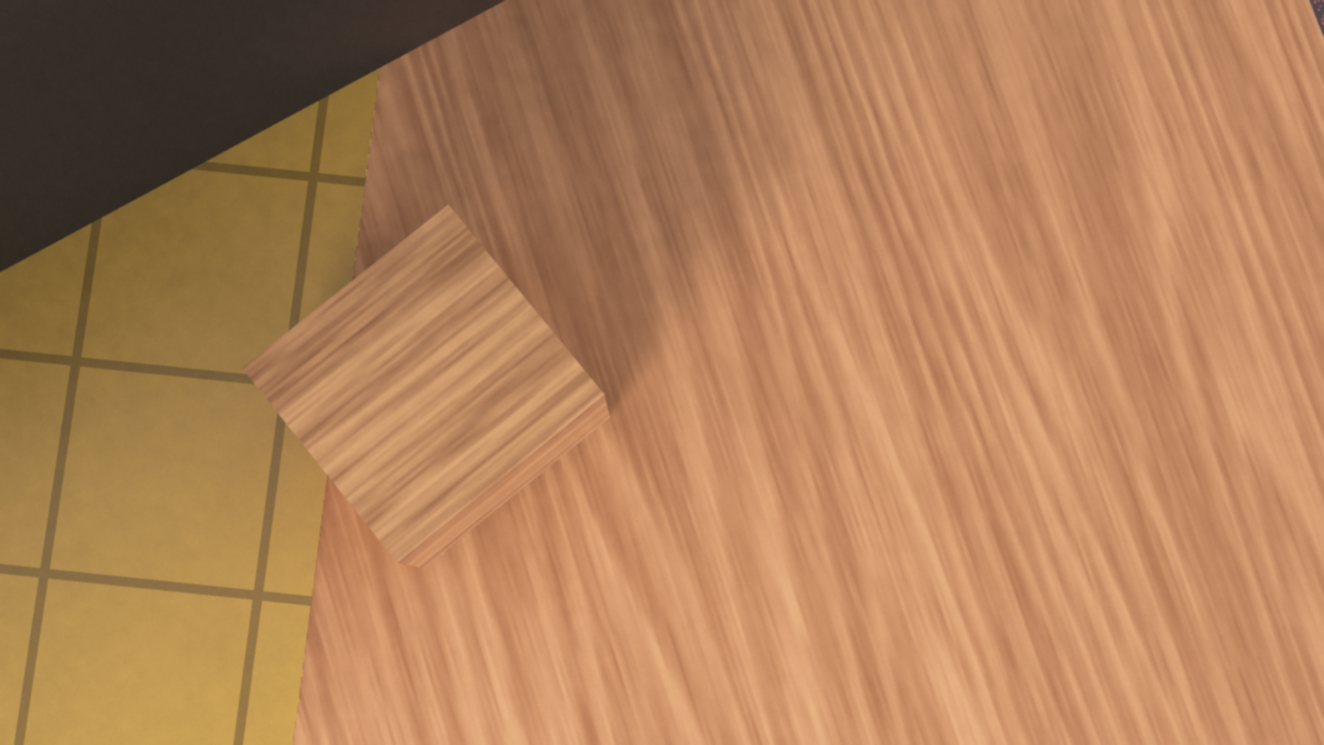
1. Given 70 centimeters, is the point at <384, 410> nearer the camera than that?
yes
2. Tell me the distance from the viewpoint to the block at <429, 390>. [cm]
33.4 centimeters
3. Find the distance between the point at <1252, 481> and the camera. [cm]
37.1 centimeters
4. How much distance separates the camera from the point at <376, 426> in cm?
33.3 centimeters
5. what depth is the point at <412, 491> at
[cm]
33.1 centimeters
